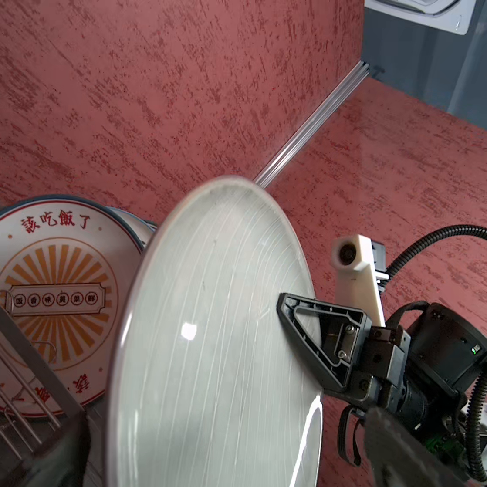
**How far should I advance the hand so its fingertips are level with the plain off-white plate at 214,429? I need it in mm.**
26

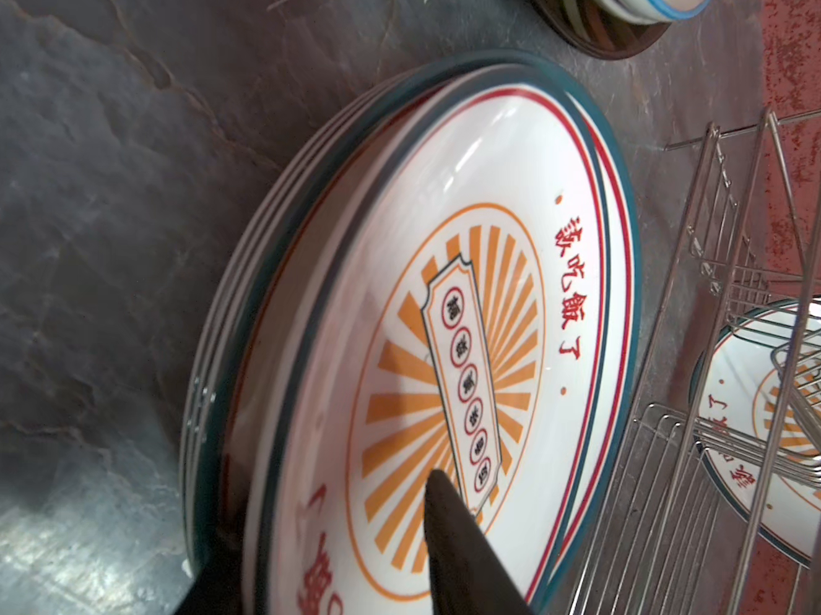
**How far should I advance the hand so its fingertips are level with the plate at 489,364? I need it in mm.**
54

